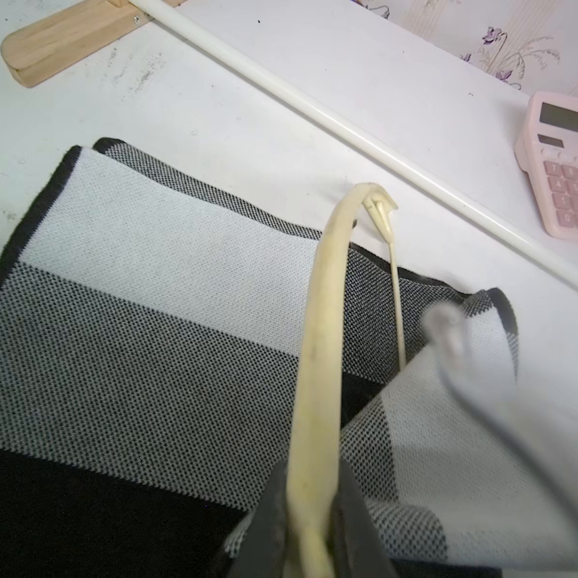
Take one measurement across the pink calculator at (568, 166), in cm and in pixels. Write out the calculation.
Physical size ≈ 15.2 cm
Opposite edges: (562, 95), (576, 240)
Apparent size = √((576 - 562)² + (240 - 95)²) = 146 px
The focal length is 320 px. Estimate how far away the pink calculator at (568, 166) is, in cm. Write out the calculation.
Depth = focal length · physical size / apparent size = 320 · 15.2 / 146 = 33.3 cm
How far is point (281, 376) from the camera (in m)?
0.182
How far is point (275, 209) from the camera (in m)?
0.237
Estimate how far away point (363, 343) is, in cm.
20.2
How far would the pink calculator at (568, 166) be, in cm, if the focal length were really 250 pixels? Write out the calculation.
Depth = focal length · physical size / apparent size = 250 · 15.2 / 146 = 26.0 cm
